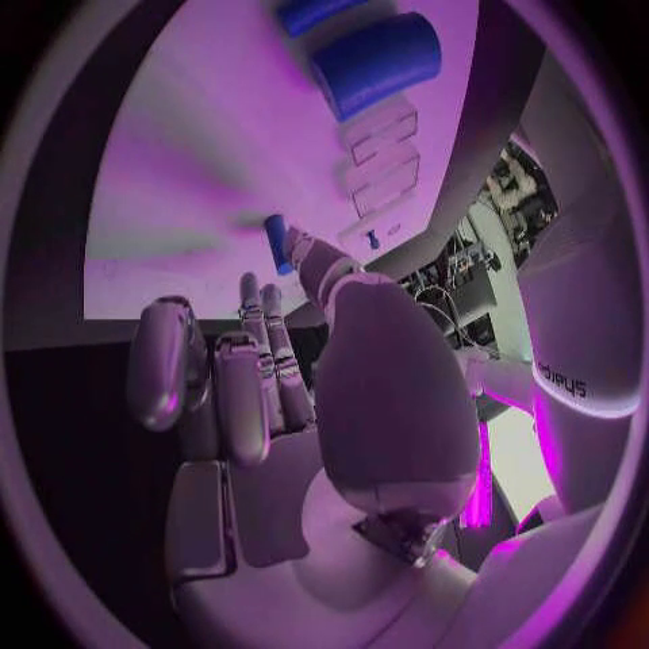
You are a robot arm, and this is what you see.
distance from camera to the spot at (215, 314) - 10.3 inches.
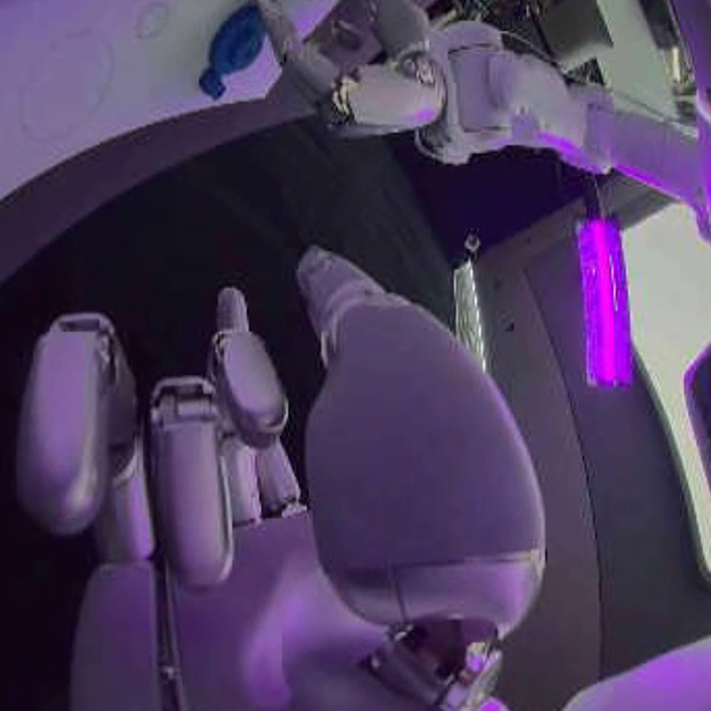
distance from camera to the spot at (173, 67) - 5.5 inches.
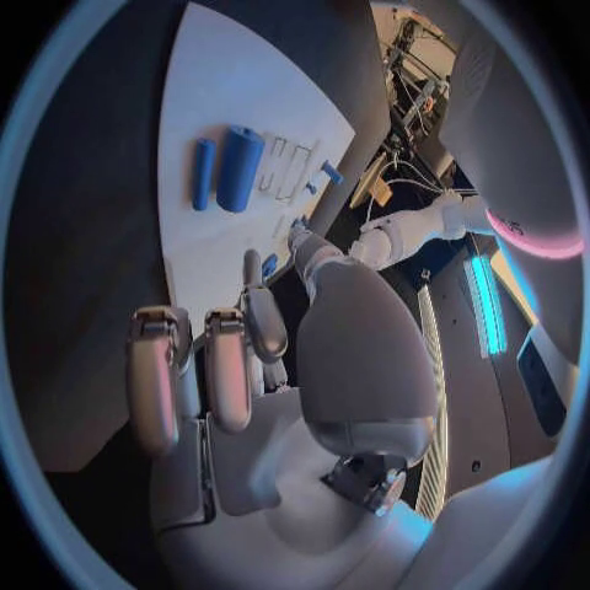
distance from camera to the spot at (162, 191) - 3.8 inches.
